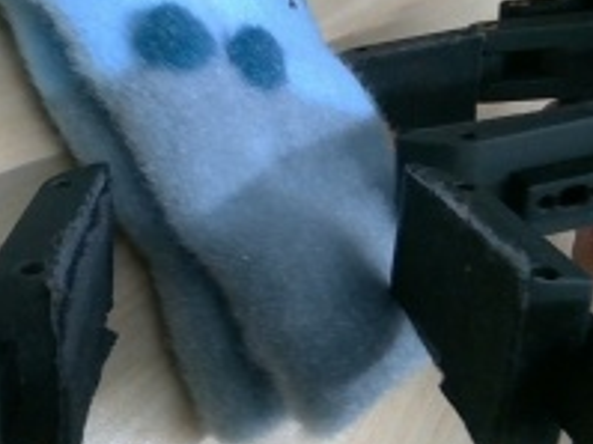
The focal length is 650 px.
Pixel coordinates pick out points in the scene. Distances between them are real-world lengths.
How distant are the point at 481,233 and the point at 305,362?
32 mm

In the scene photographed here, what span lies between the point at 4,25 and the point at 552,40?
0.435 ft

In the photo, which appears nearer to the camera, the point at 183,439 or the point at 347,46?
the point at 183,439

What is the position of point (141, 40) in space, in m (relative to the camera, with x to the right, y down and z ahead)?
(-0.022, -0.025, 0.087)

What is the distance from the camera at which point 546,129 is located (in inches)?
4.17

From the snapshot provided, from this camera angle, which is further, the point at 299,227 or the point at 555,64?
the point at 555,64

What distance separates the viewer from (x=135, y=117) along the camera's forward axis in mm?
86

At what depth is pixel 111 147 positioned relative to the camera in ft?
0.300

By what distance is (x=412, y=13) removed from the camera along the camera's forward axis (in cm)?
22.9

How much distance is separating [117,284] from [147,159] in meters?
0.025

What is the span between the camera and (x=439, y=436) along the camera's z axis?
0.170 m

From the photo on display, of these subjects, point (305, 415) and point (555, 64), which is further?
point (555, 64)

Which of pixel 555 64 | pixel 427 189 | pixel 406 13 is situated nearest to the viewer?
pixel 427 189

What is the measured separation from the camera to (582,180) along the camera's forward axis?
0.351ft

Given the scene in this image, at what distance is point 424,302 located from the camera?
92mm

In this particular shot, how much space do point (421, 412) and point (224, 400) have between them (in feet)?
0.274

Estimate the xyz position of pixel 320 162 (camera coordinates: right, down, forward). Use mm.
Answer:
(3, -10, 105)

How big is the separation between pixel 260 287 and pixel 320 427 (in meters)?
0.024

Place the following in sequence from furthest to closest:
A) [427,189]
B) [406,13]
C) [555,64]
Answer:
[406,13] > [555,64] > [427,189]

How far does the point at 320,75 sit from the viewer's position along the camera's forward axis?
112mm

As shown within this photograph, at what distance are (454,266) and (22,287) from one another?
2.04 inches

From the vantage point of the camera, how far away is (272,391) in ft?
0.324

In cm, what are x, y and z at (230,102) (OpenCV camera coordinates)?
(-1.0, -1.8, 9.4)
